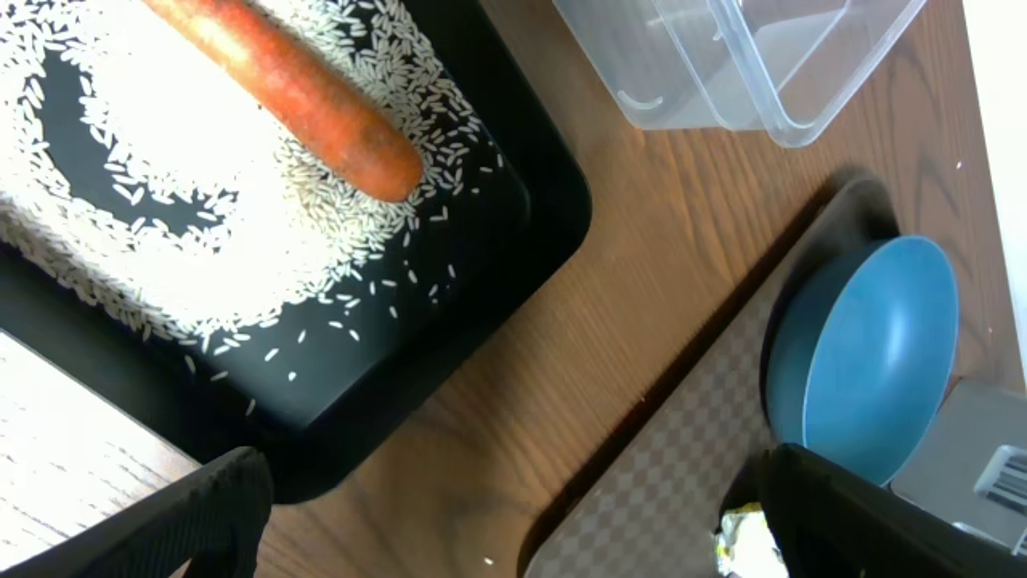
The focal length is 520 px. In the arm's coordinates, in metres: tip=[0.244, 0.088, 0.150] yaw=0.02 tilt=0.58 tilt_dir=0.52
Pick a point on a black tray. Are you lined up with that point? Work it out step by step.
Black tray: pixel (323, 419)
Where the gripper would land: (338, 306)
Error right in the picture ≈ -0.010 m
Error up in the picture ≈ -0.051 m
Picture right, in the arm's axes = (cos(yaw), sin(yaw)) = (cos(0.02), sin(0.02)) = (1.000, 0.020)
Picture up, in the arm's axes = (-sin(yaw), cos(yaw)) = (-0.020, 1.000)
Move = error right × picture right + error up × picture up = -0.010 × (1.000, 0.020) + (-0.051) × (-0.020, 1.000) = (-0.009, -0.051) m
Target = tip + move = (0.244, 0.088) + (-0.009, -0.051) = (0.235, 0.037) m
Length of the move = √((-0.009)² + (-0.051)²) = 0.052 m
Lined up (within 0.02 m)? 0.052 ≥ 0.02, so no
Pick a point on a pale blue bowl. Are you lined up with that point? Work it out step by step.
Pale blue bowl: pixel (864, 342)
Where the gripper would land: (338, 306)
Error right in the picture ≈ 0.413 m
Error up in the picture ≈ -0.070 m
Picture right, in the arm's axes = (cos(yaw), sin(yaw)) = (cos(0.02), sin(0.02)) = (1.000, 0.020)
Picture up, in the arm's axes = (-sin(yaw), cos(yaw)) = (-0.020, 1.000)
Move = error right × picture right + error up × picture up = 0.413 × (1.000, 0.020) + (-0.070) × (-0.020, 1.000) = (0.414, -0.062) m
Target = tip + move = (0.244, 0.088) + (0.414, -0.062) = (0.658, 0.026) m
Length of the move = √(0.414² + (-0.062)²) = 0.419 m
Lined up (within 0.02 m)? 0.419 ≥ 0.02, so no
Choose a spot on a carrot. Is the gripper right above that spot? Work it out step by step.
Carrot: pixel (273, 65)
Where the gripper would land: (338, 306)
Error right in the picture ≈ -0.022 m
Error up in the picture ≈ 0.093 m
Picture right, in the arm's axes = (cos(yaw), sin(yaw)) = (cos(0.02), sin(0.02)) = (1.000, 0.020)
Picture up, in the arm's axes = (-sin(yaw), cos(yaw)) = (-0.020, 1.000)
Move = error right × picture right + error up × picture up = -0.022 × (1.000, 0.020) + 0.093 × (-0.020, 1.000) = (-0.024, 0.093) m
Target = tip + move = (0.244, 0.088) + (-0.024, 0.093) = (0.220, 0.181) m
Length of the move = √((-0.024)² + 0.093²) = 0.096 m
Lined up (within 0.02 m)? 0.096 ≥ 0.02, so no
